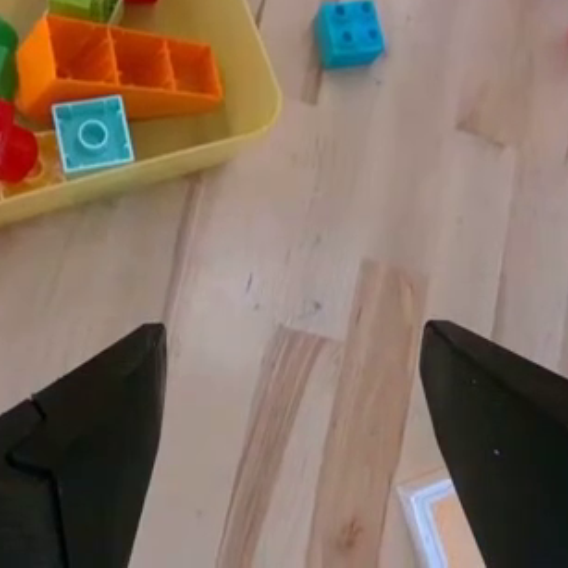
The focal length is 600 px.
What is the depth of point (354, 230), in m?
0.344
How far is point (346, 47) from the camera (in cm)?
33.7
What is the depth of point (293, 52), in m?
0.354
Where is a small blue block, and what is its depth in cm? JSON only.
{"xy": [348, 34], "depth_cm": 33.9}
